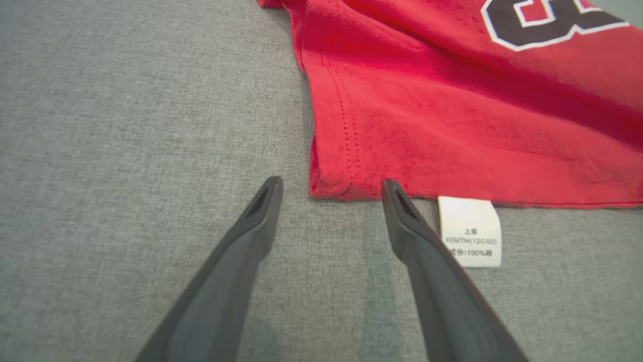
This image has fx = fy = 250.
The z-distance from the camera to pixel x=233, y=14 is 15.3 cm.
Pixel x=379, y=59 appears at a camera distance of 13.8 cm.
The z-distance from the camera to pixel x=504, y=144 is 13.1 cm.
Along the camera's viewing axis, pixel x=386, y=20 is 13.6 cm out.
In camera coordinates, pixel x=90, y=46 has a depth of 12.0 cm.
